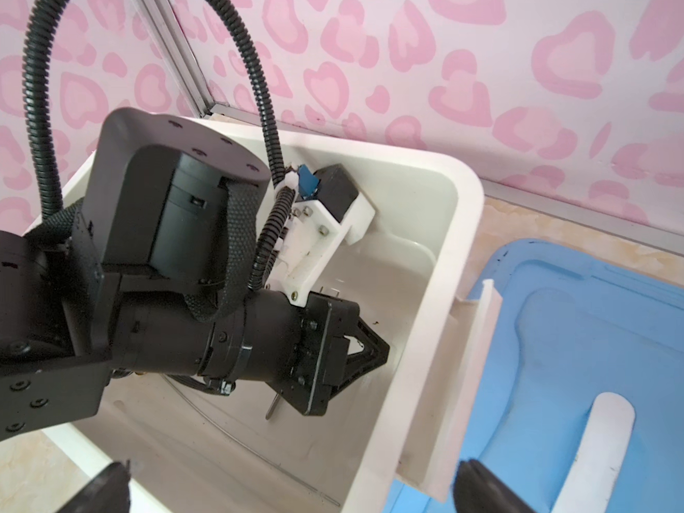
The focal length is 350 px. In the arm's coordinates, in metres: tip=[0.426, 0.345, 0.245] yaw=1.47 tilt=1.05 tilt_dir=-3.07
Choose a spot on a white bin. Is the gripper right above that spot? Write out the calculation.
White bin: at (250, 469)
Going straight down, the gripper lands at: (366, 504)
Gap right in the image ≈ -0.103 m
Gap up in the image ≈ 0.027 m
Image right, in the arm's axes = (cos(yaw), sin(yaw)) = (cos(1.47), sin(1.47)) = (0.101, 0.995)
Image up, in the arm's axes = (-sin(yaw), cos(yaw)) = (-0.995, 0.101)
Move = gap right * image right + gap up * image up = -0.103 * (0.101, 0.995) + 0.027 * (-0.995, 0.101) = (-0.037, -0.100) m
Target = tip + move = (0.426, 0.345) + (-0.037, -0.100) = (0.389, 0.245) m
Distance to move = sqrt((-0.037)^2 + (-0.100)^2) = 0.107 m
Lined up (within 0.02 m)? 0.107 >= 0.02, so no
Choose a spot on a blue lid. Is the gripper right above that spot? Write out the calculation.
Blue lid: at (599, 329)
Going straight down, the gripper lands at: (366, 504)
Gap right in the image ≈ 0.203 m
Gap up in the image ≈ 0.113 m
Image right, in the arm's axes = (cos(yaw), sin(yaw)) = (cos(1.47), sin(1.47)) = (0.101, 0.995)
Image up, in the arm's axes = (-sin(yaw), cos(yaw)) = (-0.995, 0.101)
Move = gap right * image right + gap up * image up = 0.203 * (0.101, 0.995) + 0.113 * (-0.995, 0.101) = (-0.092, 0.213) m
Target = tip + move = (0.426, 0.345) + (-0.092, 0.213) = (0.334, 0.558) m
Distance to move = sqrt((-0.092)^2 + 0.213^2) = 0.232 m
Lined up (within 0.02 m)? 0.232 >= 0.02, so no
